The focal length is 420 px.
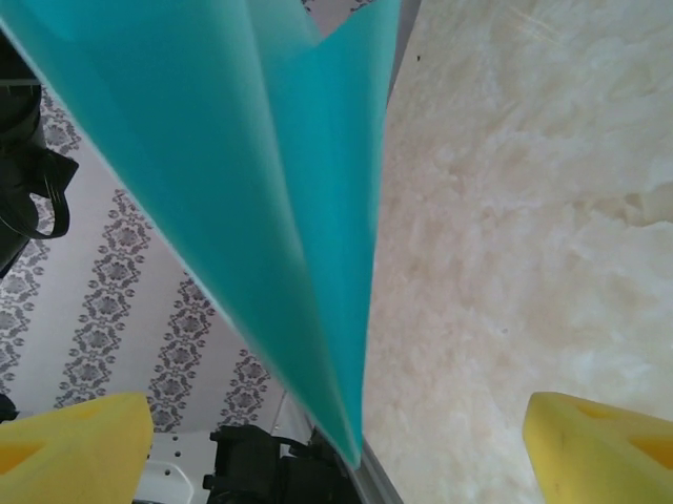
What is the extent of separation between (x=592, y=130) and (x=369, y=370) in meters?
0.325

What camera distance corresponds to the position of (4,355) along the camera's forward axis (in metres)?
0.649

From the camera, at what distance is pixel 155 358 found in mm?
698

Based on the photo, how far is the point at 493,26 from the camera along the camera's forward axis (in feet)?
1.483

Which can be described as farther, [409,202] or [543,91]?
[409,202]

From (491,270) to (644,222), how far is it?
0.120 metres

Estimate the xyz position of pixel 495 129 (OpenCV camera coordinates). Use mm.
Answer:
(151, -121, 392)

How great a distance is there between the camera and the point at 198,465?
397mm

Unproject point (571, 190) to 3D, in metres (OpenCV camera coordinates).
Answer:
(0.164, -0.046, 0.287)

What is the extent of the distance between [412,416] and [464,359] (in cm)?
8.1

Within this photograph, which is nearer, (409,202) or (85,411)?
(85,411)

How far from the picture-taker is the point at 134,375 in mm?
695

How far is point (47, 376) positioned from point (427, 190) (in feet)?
2.178

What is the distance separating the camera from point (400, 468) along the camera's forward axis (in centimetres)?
36.8

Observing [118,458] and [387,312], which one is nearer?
[118,458]

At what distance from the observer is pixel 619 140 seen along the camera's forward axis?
0.263 meters

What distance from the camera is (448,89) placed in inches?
20.03
